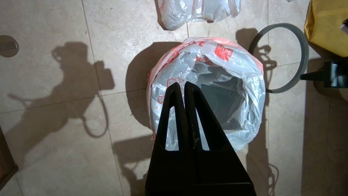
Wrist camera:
Prompt: distance camera the bin at (220, 102)
Tell me briefly.
Response: The depth at the bin at (220, 102) is 52.9 centimeters.

Prompt: Checking: how far is the surface at (271, 63) from my camera right now? Use a full sentence.
Response: By my estimate, the surface at (271, 63) is 75.5 centimeters from the camera.

Prompt: Less than 100 centimeters between the lens and the surface at (87, 101)?
Response: yep

